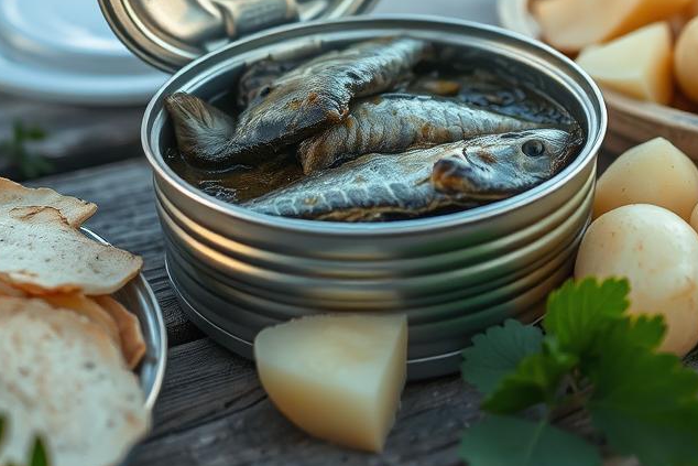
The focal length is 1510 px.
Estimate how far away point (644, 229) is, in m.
0.301
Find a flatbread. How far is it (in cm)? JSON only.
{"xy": [33, 382], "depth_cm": 26.6}
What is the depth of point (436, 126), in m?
0.320
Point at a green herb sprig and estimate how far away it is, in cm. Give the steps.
Location: (573, 383)
Opposite edges: (460, 451), (679, 360)
Size in the image = √((679 - 460)² + (451 - 360)²) = 237 px
Real size ≈ 4.3 cm
Depth = focal length · real size / size in the image = 1510 · 4.3 / 237 = 27.4 cm
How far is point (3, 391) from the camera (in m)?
0.265
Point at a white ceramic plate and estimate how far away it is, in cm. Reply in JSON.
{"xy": [29, 13], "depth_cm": 44.1}
